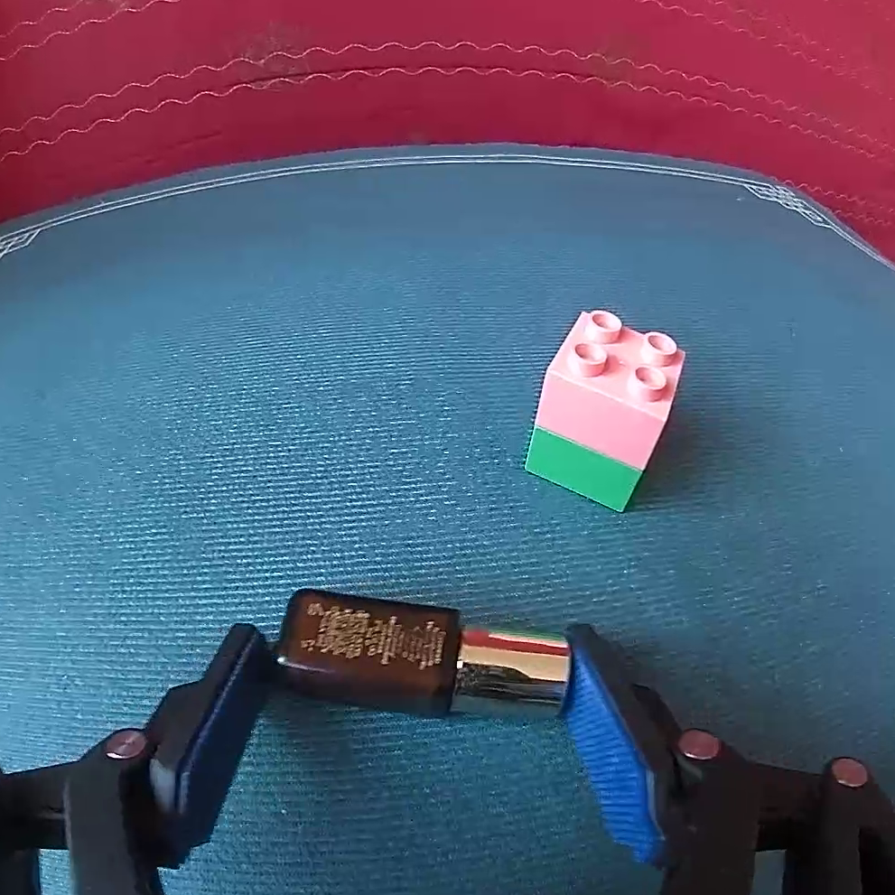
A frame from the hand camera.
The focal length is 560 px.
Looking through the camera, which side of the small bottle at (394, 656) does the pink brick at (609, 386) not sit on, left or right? left
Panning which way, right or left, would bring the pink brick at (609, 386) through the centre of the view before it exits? right
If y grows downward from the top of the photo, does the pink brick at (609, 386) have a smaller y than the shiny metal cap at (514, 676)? yes
